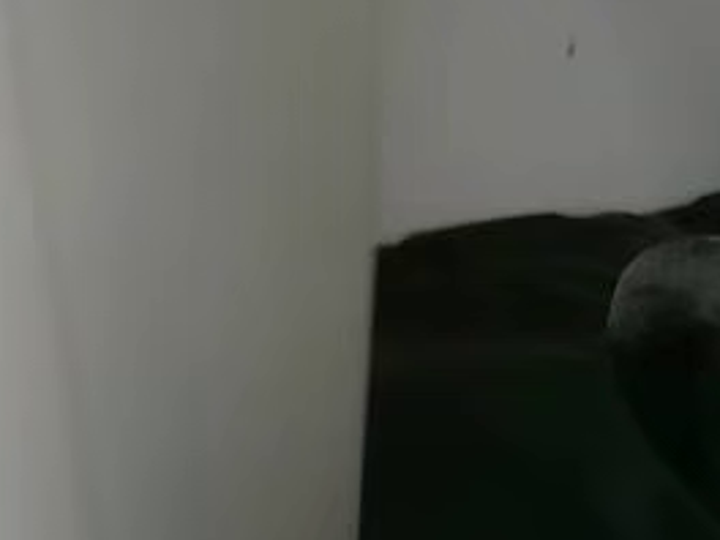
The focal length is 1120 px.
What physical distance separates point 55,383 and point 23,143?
1.2cm

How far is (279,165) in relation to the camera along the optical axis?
2.29 inches

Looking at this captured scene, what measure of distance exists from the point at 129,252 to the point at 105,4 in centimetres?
1.2

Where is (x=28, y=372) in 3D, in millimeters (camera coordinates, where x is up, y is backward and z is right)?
(-5, -56, -17)

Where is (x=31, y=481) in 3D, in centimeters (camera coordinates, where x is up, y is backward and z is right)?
(-1.1, -5.7, -1.7)

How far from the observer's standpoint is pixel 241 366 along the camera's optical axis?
5.8 centimetres

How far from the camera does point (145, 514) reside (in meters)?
0.06

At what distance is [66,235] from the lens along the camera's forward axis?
2.17 inches

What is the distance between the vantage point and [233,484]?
61 mm

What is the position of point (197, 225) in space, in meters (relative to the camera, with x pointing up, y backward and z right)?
(0.002, -0.057, -0.008)

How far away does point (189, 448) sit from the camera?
5.9 centimetres

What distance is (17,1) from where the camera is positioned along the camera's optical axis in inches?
2.07

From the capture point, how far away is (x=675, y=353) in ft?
0.29

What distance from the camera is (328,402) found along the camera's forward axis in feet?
0.20
